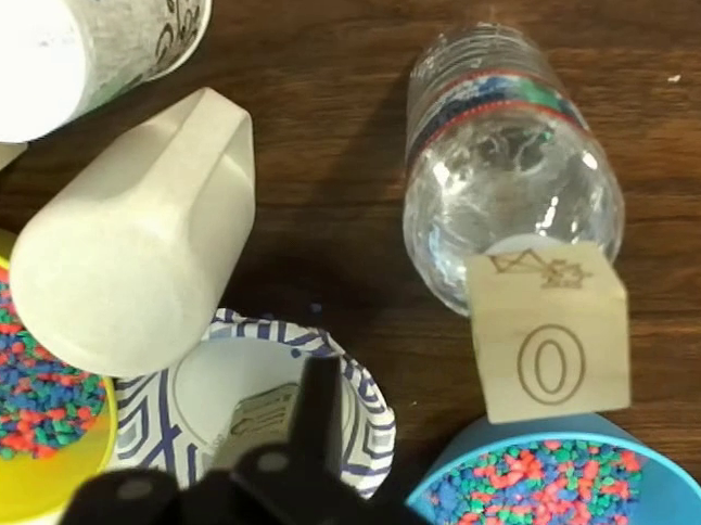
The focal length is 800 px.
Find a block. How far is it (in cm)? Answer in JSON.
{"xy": [551, 336], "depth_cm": 15.9}
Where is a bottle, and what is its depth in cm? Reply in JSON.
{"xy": [511, 184], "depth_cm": 21.1}
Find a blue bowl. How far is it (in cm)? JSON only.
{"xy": [673, 510], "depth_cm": 43.6}
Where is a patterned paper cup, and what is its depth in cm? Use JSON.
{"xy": [46, 11], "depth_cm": 24.0}
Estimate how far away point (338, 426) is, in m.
0.145
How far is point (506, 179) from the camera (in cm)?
21.1
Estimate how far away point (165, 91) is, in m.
0.368
